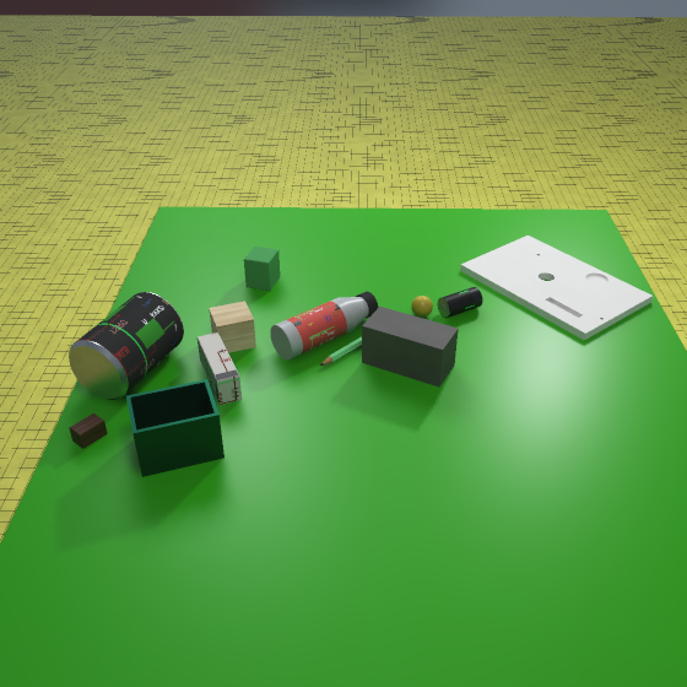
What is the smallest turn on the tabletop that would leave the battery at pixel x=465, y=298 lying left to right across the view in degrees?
30
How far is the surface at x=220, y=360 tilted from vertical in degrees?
90
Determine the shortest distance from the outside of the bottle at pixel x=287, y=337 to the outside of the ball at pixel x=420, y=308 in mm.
44
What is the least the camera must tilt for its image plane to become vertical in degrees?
36
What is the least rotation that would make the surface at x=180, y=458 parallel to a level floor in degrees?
90
